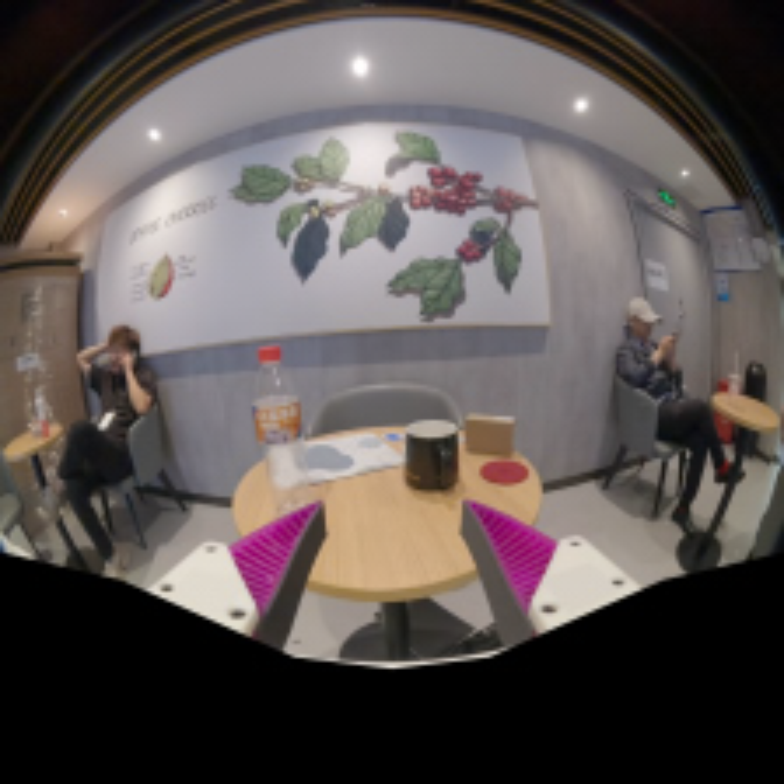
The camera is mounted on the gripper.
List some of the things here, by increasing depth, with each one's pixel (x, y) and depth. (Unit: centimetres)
1. plastic bottle: [274, 407]; 36.2 cm
2. black mug: [432, 449]; 47.6 cm
3. red round coaster: [495, 470]; 54.0 cm
4. brown cardboard box: [484, 435]; 61.3 cm
5. white paper sheet: [327, 460]; 63.2 cm
6. gray chair: [145, 442]; 123.1 cm
7. gray chair: [638, 414]; 123.4 cm
8. botanical wall picture: [330, 208]; 131.9 cm
9. botanical wall picture: [162, 274]; 132.1 cm
10. beige cap: [638, 309]; 139.6 cm
11. gray chair: [362, 404]; 143.0 cm

